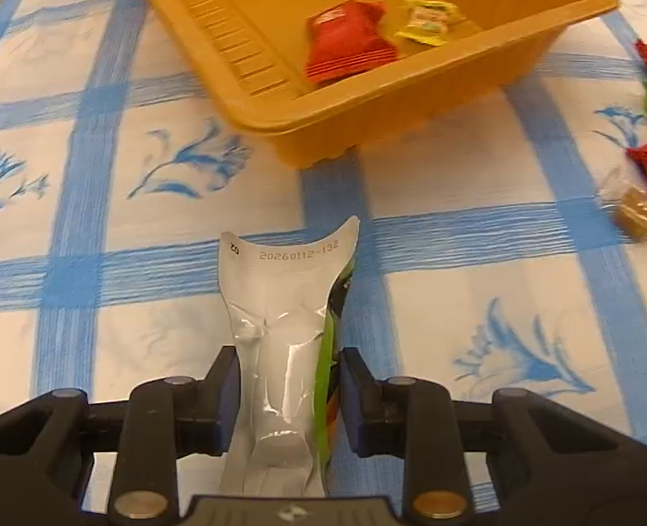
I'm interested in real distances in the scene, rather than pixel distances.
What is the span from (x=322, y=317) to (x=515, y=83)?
0.628ft

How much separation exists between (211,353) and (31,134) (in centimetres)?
16.7

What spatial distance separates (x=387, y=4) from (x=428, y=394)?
276 mm

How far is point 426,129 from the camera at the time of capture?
0.241m

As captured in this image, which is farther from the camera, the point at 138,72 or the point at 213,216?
the point at 138,72

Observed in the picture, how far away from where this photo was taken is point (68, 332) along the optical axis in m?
0.188

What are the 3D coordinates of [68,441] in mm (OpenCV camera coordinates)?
(-43, 31, 76)

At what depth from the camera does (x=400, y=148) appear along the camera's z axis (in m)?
0.235

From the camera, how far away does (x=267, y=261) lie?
0.536 feet

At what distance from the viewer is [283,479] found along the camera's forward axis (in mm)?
133

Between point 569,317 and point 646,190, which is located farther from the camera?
point 646,190

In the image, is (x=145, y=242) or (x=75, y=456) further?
(x=145, y=242)

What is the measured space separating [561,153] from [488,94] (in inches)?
2.01

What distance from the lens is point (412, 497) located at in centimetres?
6.4

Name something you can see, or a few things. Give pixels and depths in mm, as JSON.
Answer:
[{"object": "red wrapper", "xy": [346, 38], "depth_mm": 239}, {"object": "yellow wrapper", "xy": [428, 20], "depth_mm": 267}, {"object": "tabletop", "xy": [30, 212], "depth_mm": 217}, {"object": "small brown cube", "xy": [637, 210], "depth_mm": 207}, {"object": "silver-backed packet", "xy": [280, 335], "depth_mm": 150}, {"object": "orange tray", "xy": [449, 89], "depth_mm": 222}]

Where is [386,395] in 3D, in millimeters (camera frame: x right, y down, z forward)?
(13, 28, 103)

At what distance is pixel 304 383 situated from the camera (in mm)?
142

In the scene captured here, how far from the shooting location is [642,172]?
231mm
